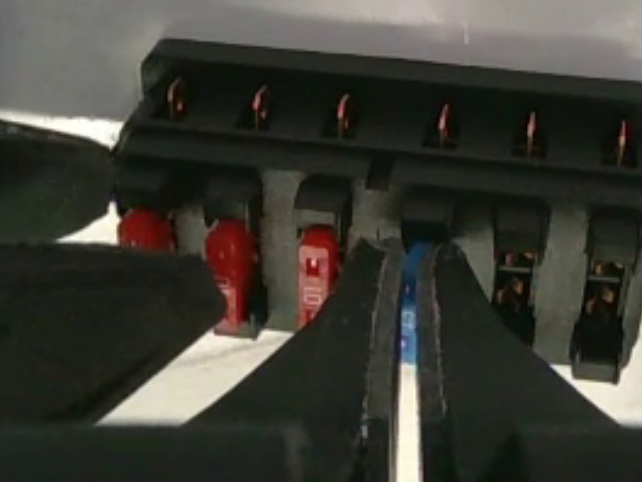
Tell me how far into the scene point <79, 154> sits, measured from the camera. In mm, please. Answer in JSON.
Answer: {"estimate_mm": 172}
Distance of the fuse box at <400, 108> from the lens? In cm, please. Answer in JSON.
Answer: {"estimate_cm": 16.6}
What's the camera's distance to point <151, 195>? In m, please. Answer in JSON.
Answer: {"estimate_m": 0.163}
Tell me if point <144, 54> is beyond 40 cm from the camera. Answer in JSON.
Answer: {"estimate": false}
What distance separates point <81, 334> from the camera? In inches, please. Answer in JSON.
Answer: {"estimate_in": 5.6}
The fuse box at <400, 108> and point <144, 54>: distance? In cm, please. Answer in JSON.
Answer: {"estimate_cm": 5.2}
